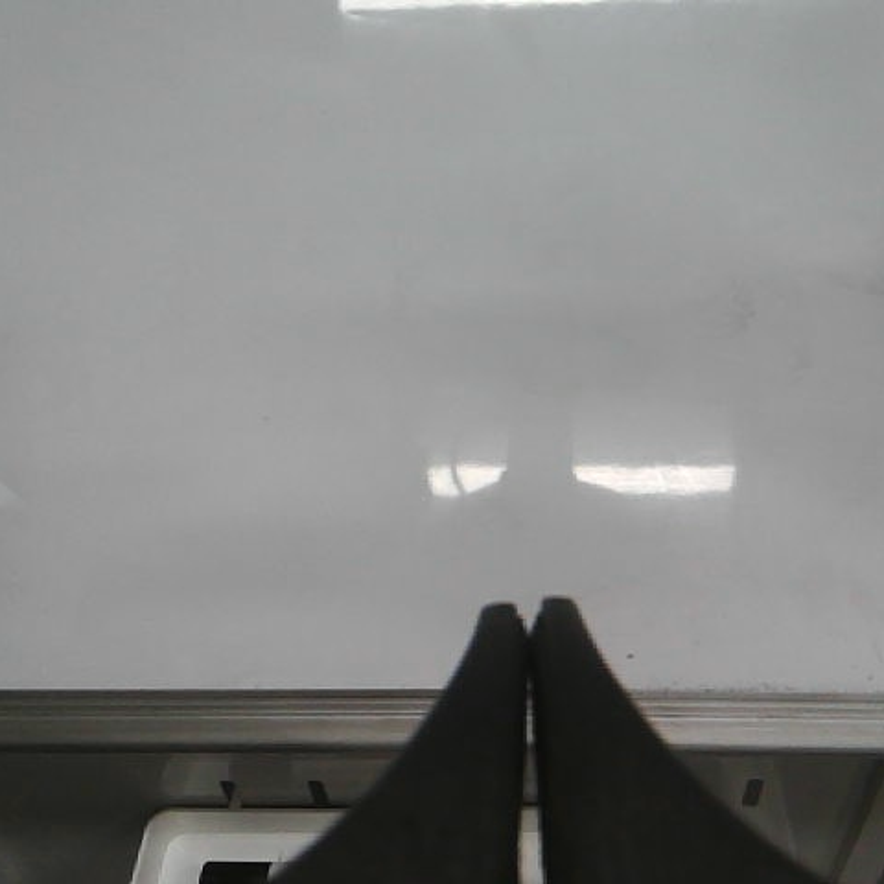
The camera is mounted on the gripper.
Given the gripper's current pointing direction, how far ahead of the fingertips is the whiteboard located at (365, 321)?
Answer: 0.199 meters from the fingertips.
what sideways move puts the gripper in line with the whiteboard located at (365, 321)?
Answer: It's 0.054 meters left.
